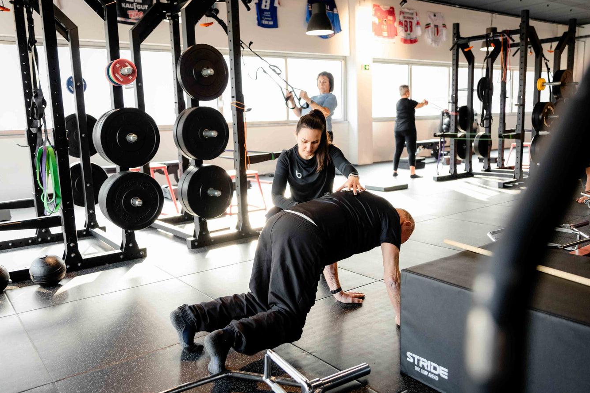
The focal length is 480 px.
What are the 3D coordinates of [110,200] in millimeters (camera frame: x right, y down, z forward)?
(-1348, 28, 3488)

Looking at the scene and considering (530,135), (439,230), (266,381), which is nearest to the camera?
(266,381)

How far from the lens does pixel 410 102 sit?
7788 mm

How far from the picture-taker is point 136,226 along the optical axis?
3643 mm

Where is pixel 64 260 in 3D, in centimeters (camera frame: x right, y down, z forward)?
(-173, 48, 357)

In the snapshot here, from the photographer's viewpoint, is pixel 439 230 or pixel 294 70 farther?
pixel 294 70

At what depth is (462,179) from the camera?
8.05 metres

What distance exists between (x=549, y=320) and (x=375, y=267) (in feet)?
6.74

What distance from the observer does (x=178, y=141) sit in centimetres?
395

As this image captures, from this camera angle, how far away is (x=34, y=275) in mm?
3201

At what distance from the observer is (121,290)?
3132mm

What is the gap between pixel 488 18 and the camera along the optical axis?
484 inches

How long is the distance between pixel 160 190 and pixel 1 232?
2457 millimetres

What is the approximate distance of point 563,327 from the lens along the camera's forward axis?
4.56 feet

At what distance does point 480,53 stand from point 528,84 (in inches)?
129

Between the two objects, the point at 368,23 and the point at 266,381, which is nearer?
the point at 266,381

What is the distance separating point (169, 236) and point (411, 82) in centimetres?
820

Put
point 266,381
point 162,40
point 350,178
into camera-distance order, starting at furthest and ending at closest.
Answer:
point 162,40 > point 350,178 > point 266,381

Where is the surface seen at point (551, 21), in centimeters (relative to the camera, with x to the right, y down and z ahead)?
(741, -508, 1396)

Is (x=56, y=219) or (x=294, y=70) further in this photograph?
(x=294, y=70)

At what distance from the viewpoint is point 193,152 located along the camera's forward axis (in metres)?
3.92

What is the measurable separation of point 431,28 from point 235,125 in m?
8.27

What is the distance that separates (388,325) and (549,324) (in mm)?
1126
